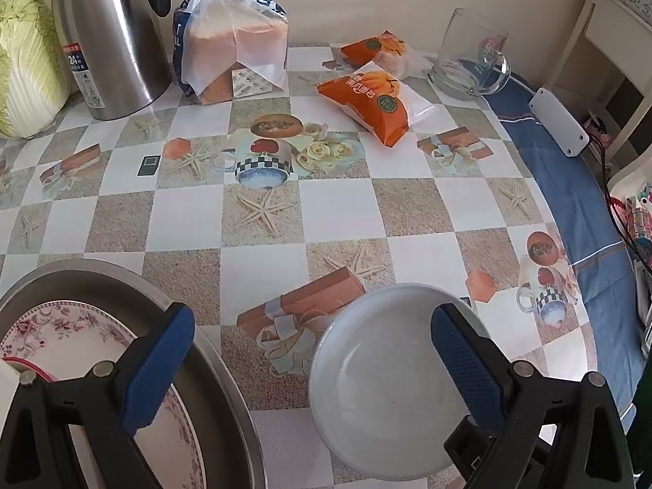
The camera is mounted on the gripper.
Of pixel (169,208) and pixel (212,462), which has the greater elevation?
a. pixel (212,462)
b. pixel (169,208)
a
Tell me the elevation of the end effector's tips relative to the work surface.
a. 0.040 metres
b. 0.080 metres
b
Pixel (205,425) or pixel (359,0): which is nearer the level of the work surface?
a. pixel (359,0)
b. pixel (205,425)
b
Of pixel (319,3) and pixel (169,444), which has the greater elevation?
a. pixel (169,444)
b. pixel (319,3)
b
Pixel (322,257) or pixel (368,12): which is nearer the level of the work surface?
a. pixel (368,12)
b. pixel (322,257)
b
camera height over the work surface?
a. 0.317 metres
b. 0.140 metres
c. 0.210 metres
c
